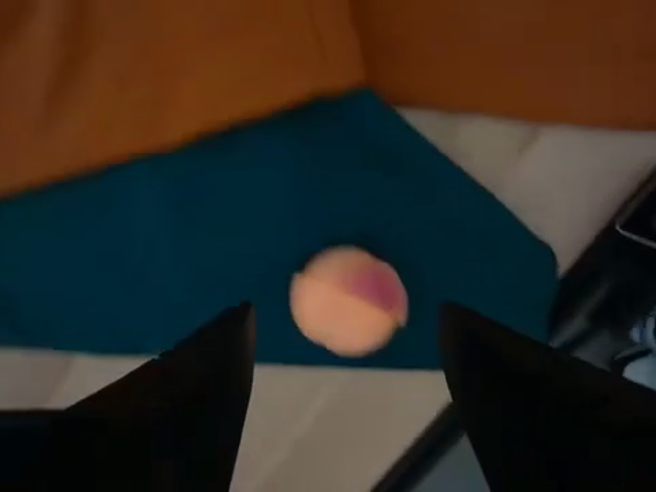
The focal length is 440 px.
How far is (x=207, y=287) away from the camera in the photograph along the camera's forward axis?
9.68 inches

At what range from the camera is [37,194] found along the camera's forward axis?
9.20 inches

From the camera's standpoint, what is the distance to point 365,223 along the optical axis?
9.13 inches

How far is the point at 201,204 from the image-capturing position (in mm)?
232

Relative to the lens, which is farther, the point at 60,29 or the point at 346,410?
the point at 346,410

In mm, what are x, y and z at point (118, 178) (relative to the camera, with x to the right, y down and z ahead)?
(-112, -36, 230)

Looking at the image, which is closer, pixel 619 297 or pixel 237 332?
pixel 237 332

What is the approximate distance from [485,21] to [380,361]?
184mm

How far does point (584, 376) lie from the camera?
0.07 meters

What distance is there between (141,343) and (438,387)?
6.99 inches

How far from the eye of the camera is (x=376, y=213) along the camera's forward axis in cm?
23.0

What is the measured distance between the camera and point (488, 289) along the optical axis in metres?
0.24

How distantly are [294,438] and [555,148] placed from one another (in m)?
0.22

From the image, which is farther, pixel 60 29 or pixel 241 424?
pixel 60 29

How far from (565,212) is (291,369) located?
17.3cm

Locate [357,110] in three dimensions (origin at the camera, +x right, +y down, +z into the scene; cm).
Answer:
(1.4, -6.6, 21.6)

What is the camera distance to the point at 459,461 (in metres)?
0.28

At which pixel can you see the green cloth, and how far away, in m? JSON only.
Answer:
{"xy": [141, 260], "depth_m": 0.242}
